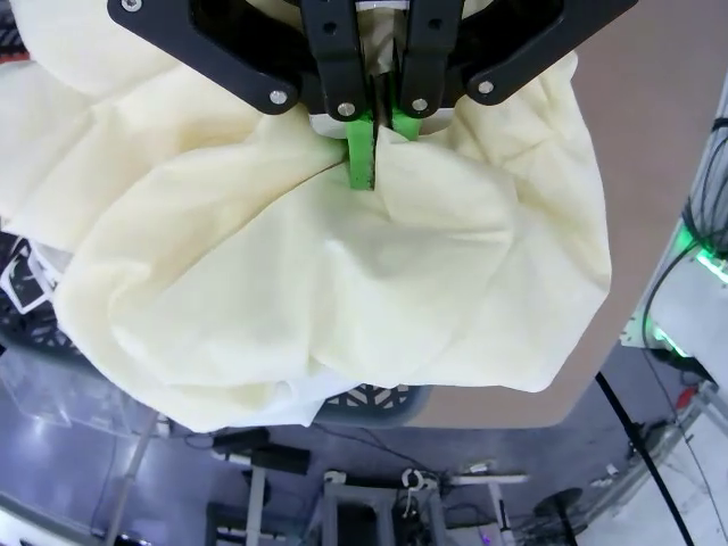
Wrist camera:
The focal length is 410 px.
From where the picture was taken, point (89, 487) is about 211.4 cm away.
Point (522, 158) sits 13.8 cm from the camera.
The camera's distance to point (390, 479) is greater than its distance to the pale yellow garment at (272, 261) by 184.9 cm.
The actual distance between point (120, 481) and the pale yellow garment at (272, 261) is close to 281.4 cm.
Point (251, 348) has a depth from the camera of 12.6 cm.
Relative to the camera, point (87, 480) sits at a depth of 206.0 cm.
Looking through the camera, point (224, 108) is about 11.7 cm away.
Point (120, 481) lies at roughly 203.8 cm from the camera.
